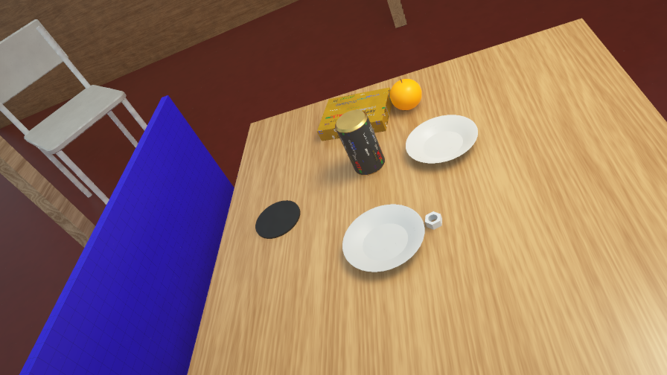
Does the box at <363, 101> lie farther from the camera than the plate at <441, 138>?
yes
distance from camera to the spot at pixel <645, 193>?
The depth of the spot at pixel <645, 193> is 72.1 cm.
The spot at pixel <382, 263> further away than the spot at pixel <598, 313>?
yes
What's the extra depth of the spot at pixel <208, 178> beyond the nut at <435, 223>?
The difference in camera distance, the spot at pixel <208, 178> minus the nut at <435, 223>, is 54.5 cm.
please estimate depth for the spot at pixel <218, 324>
The picture puts the spot at pixel <218, 324> at a depth of 85.1 cm.
Estimate the camera's range to the spot at pixel <410, 92>.
The spot at pixel <410, 92> is at a depth of 104.3 cm.
I want to know how far the spot at pixel <384, 123> is from the camera.
The range from the camera to the spot at pixel <384, 123> is 106.0 cm.
I'd like to know the distance between the spot at pixel <382, 263> and the plate at <441, 138>.
Going straight from the spot at pixel <382, 263> to the plate at <441, 138> covers 31.1 cm.
